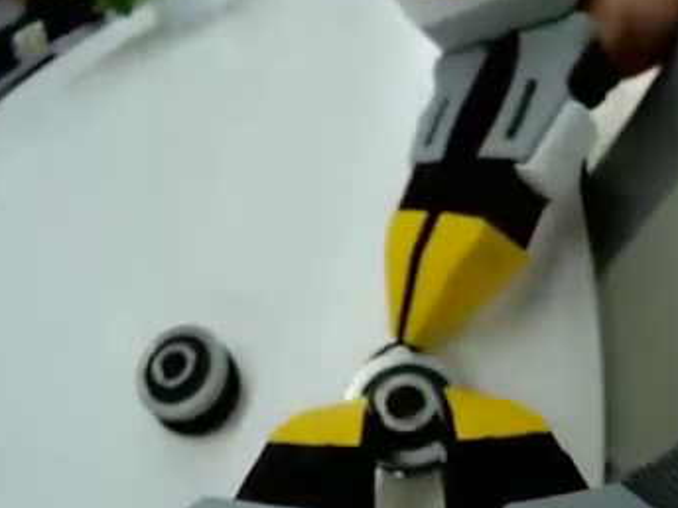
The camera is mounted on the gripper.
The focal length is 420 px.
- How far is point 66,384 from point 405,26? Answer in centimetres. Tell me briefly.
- Looks like 45.4 cm.
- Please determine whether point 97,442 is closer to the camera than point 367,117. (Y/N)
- Y
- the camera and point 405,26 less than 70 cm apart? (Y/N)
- Y
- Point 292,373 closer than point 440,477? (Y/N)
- N
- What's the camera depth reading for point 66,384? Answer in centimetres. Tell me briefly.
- Estimated at 17.9 cm.
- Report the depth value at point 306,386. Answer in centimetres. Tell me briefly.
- 16.0 cm or so.
